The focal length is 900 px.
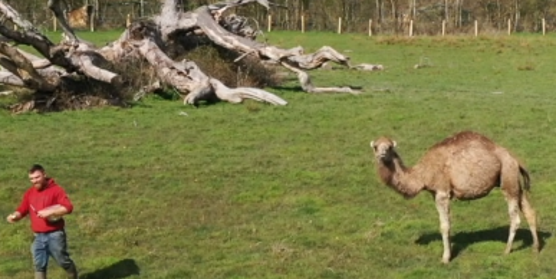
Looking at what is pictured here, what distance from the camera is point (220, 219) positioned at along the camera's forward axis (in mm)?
14508

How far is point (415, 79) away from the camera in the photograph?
3555 cm

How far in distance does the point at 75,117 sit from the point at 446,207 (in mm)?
14773

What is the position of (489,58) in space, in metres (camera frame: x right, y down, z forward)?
(10.51, -4.04, 43.97)

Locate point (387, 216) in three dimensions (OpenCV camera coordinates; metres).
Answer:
(1.76, 1.24, 14.34)

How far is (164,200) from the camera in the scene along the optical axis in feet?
51.3

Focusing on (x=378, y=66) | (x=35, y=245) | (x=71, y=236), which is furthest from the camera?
(x=378, y=66)

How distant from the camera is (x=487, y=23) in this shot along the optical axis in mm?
68121

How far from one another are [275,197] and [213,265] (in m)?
4.04

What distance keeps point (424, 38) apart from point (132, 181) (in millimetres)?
39437

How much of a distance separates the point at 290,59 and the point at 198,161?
34.7 feet

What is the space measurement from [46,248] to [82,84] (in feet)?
53.5

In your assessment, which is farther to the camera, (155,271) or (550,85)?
(550,85)

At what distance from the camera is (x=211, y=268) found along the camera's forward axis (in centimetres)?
1179

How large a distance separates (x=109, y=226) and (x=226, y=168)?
4492 mm

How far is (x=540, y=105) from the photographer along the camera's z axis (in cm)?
2659

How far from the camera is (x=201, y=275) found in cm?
1148

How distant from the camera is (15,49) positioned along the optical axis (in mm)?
24212

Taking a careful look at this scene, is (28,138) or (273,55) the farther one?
(273,55)

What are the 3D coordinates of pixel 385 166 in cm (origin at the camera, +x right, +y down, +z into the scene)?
(142, 35, 1176)

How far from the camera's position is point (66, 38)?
2632 cm

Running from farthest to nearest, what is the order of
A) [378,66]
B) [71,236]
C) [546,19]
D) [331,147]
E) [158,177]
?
[546,19] → [378,66] → [331,147] → [158,177] → [71,236]
